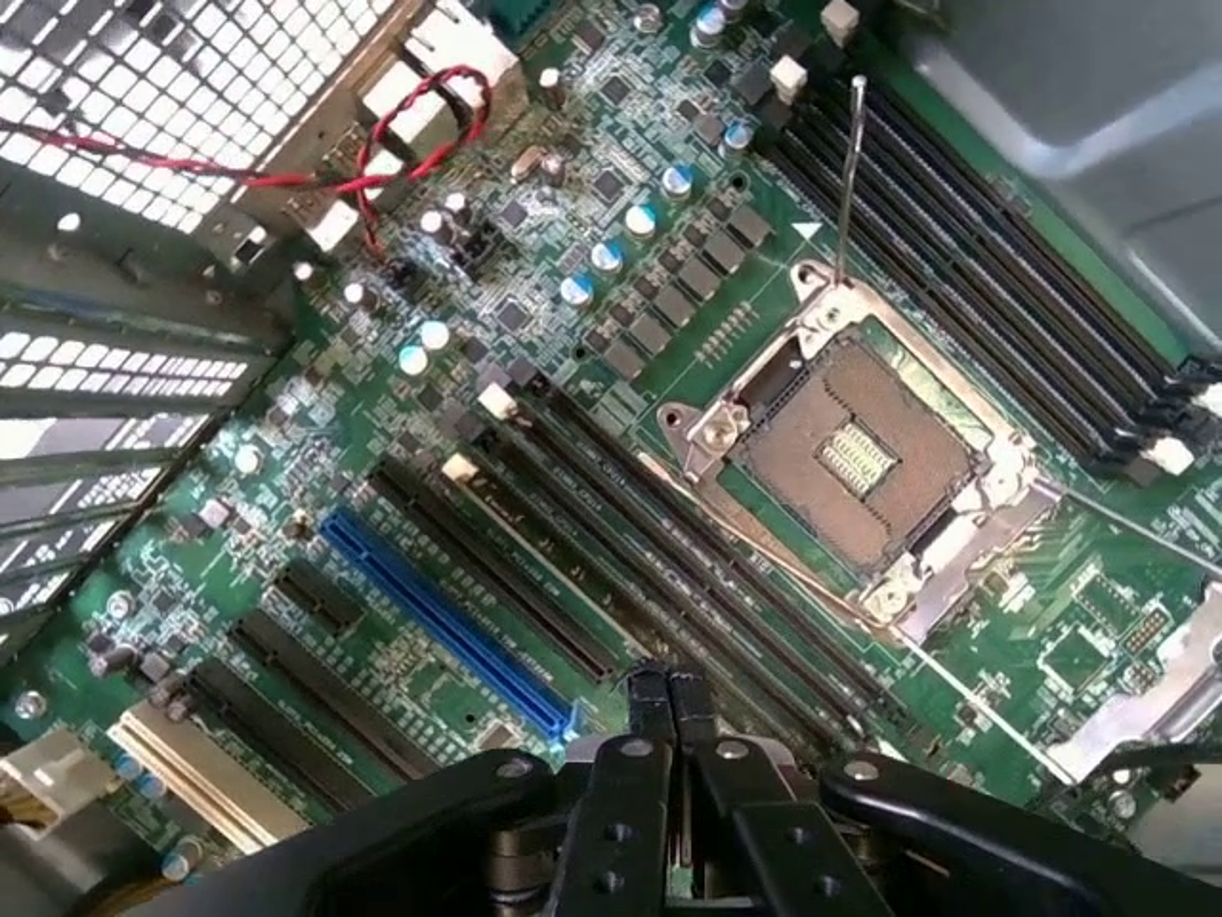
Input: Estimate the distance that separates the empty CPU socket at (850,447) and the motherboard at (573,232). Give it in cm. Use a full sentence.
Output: The straight-line distance between the empty CPU socket at (850,447) and the motherboard at (573,232) is 10.1 cm.
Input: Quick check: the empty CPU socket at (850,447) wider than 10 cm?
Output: no
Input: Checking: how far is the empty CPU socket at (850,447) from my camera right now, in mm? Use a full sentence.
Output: The camera sees the empty CPU socket at (850,447) at a depth of 218 mm.
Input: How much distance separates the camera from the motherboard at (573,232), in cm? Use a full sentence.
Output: The camera sees the motherboard at (573,232) at a depth of 21.4 cm.
